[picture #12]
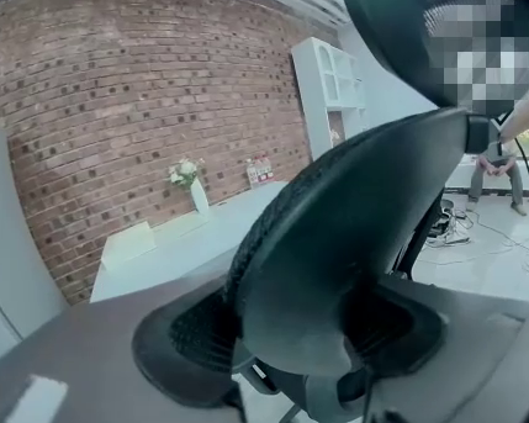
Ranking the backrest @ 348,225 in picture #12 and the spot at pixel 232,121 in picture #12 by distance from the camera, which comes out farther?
the spot at pixel 232,121 in picture #12
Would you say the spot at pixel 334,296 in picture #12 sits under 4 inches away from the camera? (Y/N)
Y
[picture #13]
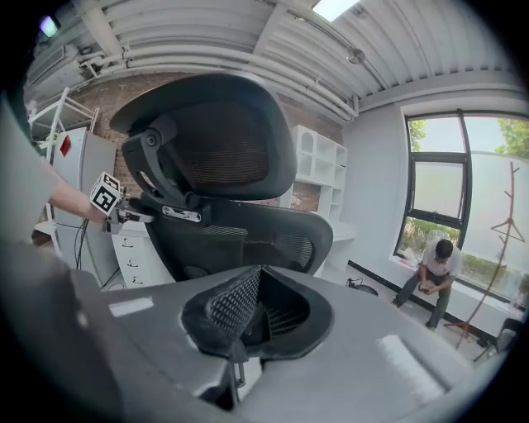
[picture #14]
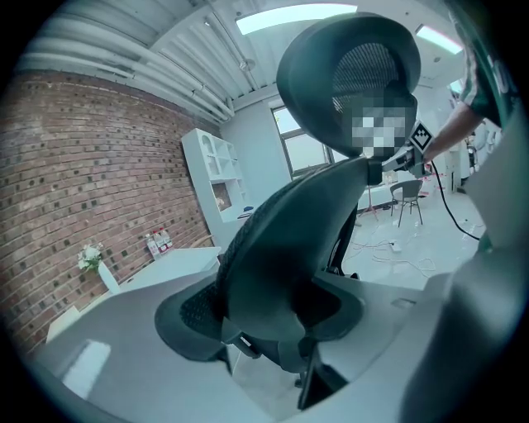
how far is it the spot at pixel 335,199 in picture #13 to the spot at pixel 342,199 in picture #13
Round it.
6 inches
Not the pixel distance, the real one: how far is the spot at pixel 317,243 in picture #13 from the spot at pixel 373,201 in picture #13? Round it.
82 inches
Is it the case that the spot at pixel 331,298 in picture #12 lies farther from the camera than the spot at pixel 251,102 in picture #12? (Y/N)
N
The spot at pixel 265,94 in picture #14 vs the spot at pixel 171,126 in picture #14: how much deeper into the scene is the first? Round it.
29 inches
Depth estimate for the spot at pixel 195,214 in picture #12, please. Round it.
45 inches
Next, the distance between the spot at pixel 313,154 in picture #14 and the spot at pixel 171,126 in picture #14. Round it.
103 inches
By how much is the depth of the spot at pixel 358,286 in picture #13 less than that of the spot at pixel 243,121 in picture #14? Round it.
45 inches
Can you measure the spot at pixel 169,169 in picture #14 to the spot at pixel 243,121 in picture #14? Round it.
74 inches
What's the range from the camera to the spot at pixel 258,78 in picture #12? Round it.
51 inches
